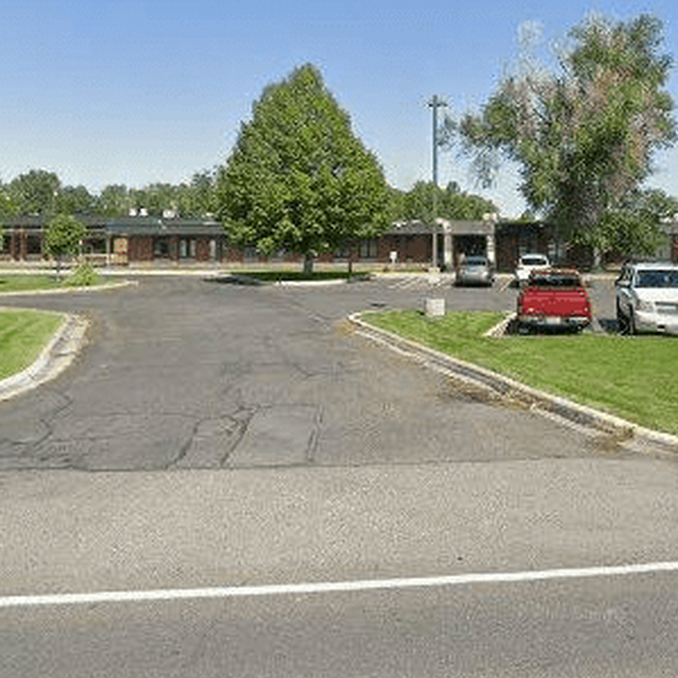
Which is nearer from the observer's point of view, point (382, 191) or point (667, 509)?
point (667, 509)

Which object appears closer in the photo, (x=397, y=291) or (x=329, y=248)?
(x=397, y=291)

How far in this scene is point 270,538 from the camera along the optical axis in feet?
22.8

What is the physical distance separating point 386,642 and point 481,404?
723cm

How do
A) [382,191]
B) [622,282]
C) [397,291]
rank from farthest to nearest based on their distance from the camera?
1. [382,191]
2. [397,291]
3. [622,282]

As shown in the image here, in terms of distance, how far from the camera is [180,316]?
25861 millimetres

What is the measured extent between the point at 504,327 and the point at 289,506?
15.4 meters

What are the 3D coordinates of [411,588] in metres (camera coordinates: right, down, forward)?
(0.54, 1.71, 5.81)

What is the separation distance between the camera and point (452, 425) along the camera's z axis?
10.8 m

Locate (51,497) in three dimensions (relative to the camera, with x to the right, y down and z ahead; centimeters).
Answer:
(-263, 144, 835)

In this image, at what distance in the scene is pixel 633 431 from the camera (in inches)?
384

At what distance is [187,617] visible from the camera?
559cm

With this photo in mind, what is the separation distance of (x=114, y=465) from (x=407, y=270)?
50.1 meters

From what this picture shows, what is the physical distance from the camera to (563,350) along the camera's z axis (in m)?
16.4

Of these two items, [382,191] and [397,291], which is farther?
[382,191]

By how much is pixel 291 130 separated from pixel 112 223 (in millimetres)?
29767

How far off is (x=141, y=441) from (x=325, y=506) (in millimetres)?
3617

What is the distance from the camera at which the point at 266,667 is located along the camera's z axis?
16.0ft

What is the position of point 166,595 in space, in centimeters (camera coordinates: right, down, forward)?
(-111, 170, 595)

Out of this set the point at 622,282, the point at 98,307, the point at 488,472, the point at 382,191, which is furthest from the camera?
the point at 382,191

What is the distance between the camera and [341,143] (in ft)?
153

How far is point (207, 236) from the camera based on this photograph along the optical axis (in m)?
68.6

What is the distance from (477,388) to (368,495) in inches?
223
